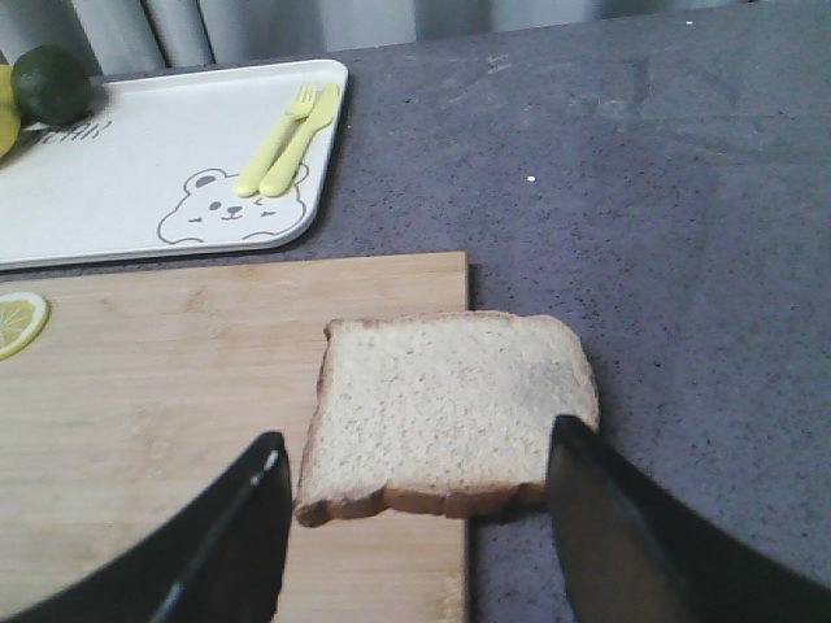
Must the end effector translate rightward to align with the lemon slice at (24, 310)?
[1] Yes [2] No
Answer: 2
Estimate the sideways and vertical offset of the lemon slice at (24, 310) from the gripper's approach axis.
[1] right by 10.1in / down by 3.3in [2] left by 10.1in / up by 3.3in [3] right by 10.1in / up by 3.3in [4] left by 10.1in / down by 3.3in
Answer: 4
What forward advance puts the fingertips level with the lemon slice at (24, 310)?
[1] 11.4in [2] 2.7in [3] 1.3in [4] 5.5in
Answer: 1
